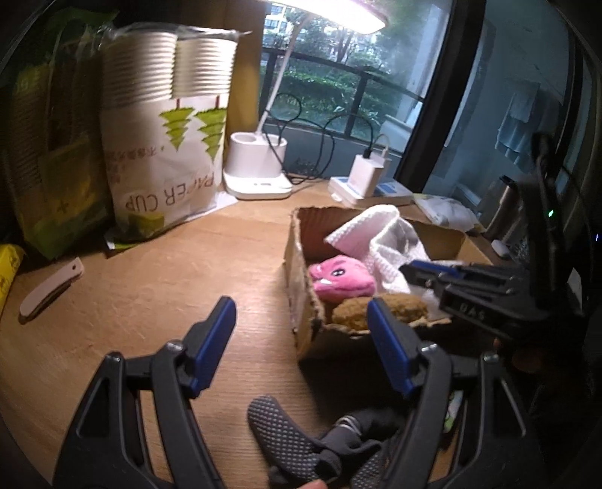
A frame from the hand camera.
the spot at pixel x=221, y=218 depth from viewpoint	27.5 centimetres
depth at the spot at pixel x=183, y=199	22.4 centimetres
the spot at pixel x=250, y=436/the spot at pixel x=320, y=235 closer to camera	the spot at pixel x=250, y=436
